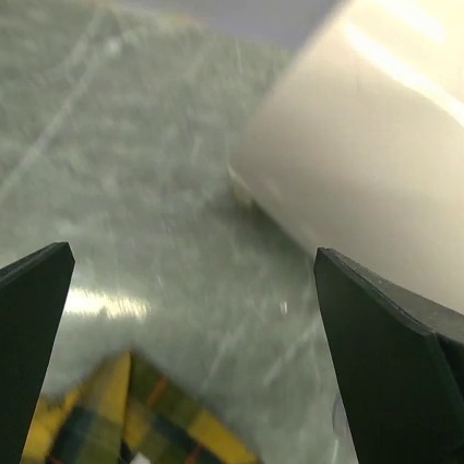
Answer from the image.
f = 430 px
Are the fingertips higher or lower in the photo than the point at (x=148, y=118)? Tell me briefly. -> The fingertips are lower in the photo.
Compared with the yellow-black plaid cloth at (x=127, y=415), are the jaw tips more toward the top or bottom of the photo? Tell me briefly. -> The jaw tips are closer to the top edge than the yellow-black plaid cloth at (x=127, y=415).
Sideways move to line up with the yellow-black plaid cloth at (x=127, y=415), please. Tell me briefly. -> Something like 5.5 centimetres left.
